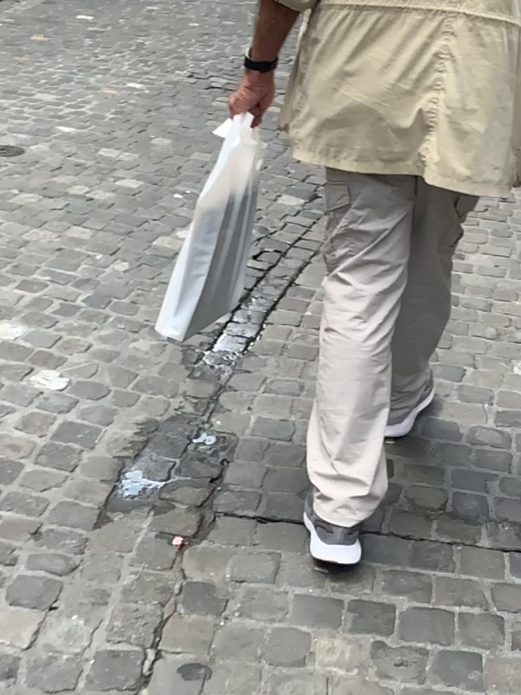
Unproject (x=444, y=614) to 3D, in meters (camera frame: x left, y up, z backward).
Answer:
(-0.33, -0.48, -2.03)

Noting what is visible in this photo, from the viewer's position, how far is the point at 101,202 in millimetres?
3995

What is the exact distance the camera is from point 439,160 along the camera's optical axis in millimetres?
1871

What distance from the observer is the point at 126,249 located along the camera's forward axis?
363cm

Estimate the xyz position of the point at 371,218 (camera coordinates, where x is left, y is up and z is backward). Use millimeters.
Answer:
(-208, 242, -2068)

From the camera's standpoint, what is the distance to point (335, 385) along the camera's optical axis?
2.10 metres

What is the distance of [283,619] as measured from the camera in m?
2.00

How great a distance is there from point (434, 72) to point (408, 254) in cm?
37

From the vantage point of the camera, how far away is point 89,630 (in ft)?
6.41

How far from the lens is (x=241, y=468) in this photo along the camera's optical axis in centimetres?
247

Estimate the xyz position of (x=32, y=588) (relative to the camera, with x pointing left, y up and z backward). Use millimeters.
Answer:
(409, -432, -2039)

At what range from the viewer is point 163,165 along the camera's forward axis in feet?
14.6

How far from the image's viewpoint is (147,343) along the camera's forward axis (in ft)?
9.84

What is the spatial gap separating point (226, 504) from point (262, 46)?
0.94m
